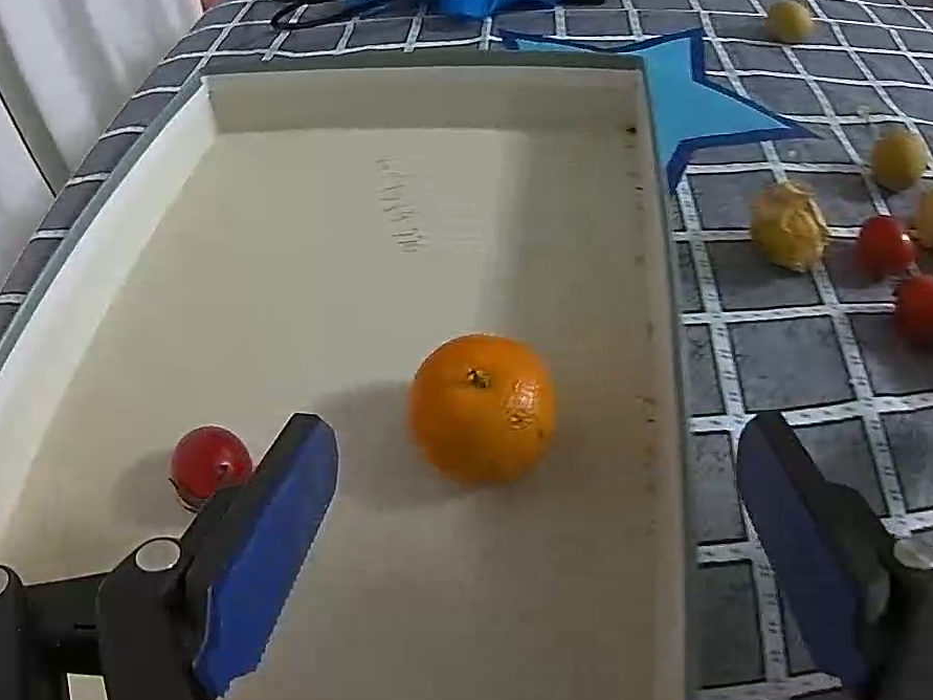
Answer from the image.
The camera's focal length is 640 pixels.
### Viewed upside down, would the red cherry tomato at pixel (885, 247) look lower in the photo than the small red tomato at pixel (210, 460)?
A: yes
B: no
A

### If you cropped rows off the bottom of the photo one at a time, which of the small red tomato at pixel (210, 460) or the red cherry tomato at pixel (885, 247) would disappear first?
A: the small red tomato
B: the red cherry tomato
A

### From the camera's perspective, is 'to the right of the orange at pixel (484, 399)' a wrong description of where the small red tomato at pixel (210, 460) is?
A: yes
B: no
A

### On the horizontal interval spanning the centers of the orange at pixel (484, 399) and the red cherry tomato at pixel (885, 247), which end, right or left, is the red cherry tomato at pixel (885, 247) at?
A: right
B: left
A

